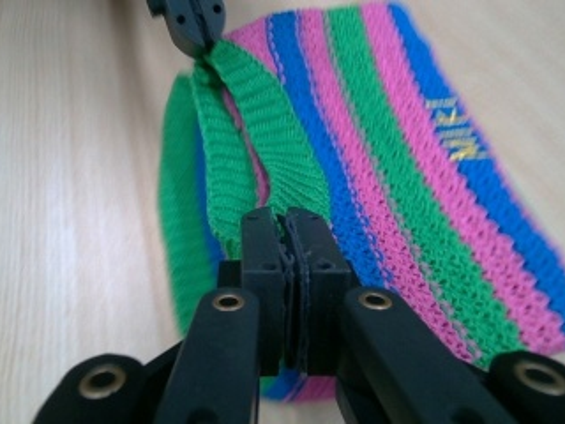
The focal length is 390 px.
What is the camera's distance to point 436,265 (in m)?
0.13

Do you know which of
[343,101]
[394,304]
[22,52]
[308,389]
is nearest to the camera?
[394,304]

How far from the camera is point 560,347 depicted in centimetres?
11.4

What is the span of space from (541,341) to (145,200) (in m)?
0.15

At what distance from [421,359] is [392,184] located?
111mm

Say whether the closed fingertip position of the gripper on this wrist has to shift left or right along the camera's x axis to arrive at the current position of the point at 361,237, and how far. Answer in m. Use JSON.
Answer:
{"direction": "right", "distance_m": 0.029}

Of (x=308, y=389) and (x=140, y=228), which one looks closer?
(x=308, y=389)

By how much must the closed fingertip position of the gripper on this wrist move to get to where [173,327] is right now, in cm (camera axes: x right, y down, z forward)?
(-3.8, 3.6, 2.4)

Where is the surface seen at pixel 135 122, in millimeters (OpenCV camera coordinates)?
(-74, -45, 186)

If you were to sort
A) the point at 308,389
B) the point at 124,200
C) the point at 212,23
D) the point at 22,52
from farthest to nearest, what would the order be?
the point at 22,52 > the point at 124,200 > the point at 212,23 > the point at 308,389

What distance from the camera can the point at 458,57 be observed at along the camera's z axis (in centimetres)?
24.1

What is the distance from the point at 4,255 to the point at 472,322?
0.17 metres

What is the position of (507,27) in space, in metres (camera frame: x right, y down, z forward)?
(0.146, -0.121, 0.263)

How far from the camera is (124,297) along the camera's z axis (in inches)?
5.54

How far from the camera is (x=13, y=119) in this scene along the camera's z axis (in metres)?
0.18

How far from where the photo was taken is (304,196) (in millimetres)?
140

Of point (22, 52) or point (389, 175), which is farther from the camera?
point (22, 52)

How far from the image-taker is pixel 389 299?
7.1 cm

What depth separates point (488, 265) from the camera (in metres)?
0.13

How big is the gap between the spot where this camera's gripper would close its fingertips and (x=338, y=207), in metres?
0.04

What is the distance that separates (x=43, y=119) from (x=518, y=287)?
212 millimetres

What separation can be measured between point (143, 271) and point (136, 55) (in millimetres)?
133

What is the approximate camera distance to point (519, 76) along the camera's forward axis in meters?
0.24

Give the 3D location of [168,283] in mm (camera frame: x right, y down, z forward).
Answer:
(-44, 28, 145)

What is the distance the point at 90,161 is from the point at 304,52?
4.69 inches

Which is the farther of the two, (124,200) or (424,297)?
(124,200)

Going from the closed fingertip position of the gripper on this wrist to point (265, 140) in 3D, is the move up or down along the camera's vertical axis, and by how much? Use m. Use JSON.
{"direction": "up", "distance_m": 0.034}
